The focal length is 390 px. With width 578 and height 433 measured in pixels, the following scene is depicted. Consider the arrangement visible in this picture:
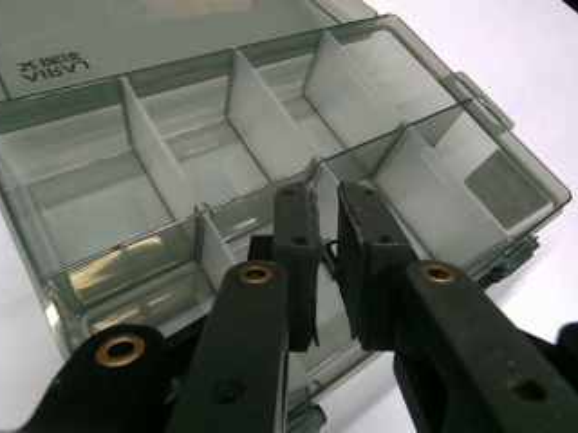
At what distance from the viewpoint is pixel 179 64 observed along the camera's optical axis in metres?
0.156

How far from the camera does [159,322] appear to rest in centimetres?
14.6

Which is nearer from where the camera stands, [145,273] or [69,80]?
[145,273]

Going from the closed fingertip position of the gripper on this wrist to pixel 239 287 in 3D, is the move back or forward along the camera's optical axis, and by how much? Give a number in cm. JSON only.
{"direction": "back", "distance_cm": 4.5}

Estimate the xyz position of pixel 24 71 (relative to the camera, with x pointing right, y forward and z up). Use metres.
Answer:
(-0.112, 0.167, 0.061)

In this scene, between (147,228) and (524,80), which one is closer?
(147,228)

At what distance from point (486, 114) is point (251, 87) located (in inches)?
4.55

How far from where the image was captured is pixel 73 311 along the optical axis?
5.16 inches

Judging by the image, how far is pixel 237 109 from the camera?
7.25 inches

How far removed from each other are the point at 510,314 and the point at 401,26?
0.158 m

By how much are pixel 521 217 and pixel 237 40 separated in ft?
0.575

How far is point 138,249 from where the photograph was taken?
12.4 cm

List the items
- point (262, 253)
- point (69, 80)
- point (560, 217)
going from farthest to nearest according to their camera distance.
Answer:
point (560, 217)
point (69, 80)
point (262, 253)

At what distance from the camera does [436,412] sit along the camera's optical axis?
6.4 cm

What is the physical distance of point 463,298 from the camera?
2.52 inches

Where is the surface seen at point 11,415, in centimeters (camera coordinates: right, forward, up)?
(-8.6, 12.3, -6.2)

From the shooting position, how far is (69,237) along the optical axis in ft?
0.505

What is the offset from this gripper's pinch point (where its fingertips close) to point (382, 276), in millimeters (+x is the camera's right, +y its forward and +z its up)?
(6, -39, -4)

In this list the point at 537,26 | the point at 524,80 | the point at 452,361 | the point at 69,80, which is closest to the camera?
the point at 452,361

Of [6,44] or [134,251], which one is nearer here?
[134,251]

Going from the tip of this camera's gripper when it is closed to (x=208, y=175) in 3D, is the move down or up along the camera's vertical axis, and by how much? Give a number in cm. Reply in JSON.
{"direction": "up", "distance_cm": 2.6}

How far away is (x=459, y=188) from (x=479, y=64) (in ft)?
0.569

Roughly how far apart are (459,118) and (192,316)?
0.520 feet

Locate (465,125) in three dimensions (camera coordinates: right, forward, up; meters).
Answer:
(0.089, 0.196, 0.046)

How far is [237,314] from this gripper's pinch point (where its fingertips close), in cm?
5.5

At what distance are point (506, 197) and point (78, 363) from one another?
18.9 centimetres

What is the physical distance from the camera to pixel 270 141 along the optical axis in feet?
0.565
